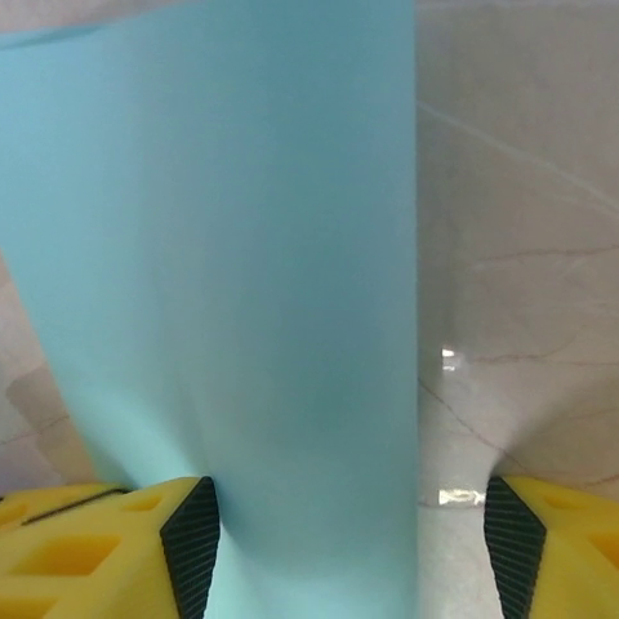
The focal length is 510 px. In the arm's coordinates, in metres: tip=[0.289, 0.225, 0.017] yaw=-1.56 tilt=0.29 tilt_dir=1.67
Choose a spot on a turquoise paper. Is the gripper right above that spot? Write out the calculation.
Turquoise paper: at (190, 170)
Spot straight below the gripper: (360, 476)
Error right in the picture ≈ -0.026 m
Error up in the picture ≈ 0.057 m
Picture right, in the arm's axes = (cos(yaw), sin(yaw)) = (cos(-1.56), sin(-1.56)) = (0.011, -1.000)
Picture up, in the arm's axes = (-sin(yaw), cos(yaw)) = (1.000, 0.011)
Move = error right * picture right + error up * picture up = -0.026 * (0.011, -1.000) + 0.057 * (1.000, 0.011) = (0.057, 0.027) m
Target = tip + move = (0.289, 0.225) + (0.057, 0.027) = (0.346, 0.252) m
Distance to move = sqrt(0.057^2 + 0.027^2) = 0.063 m
Lined up (within 0.02 m)? 0.063 >= 0.02, so no
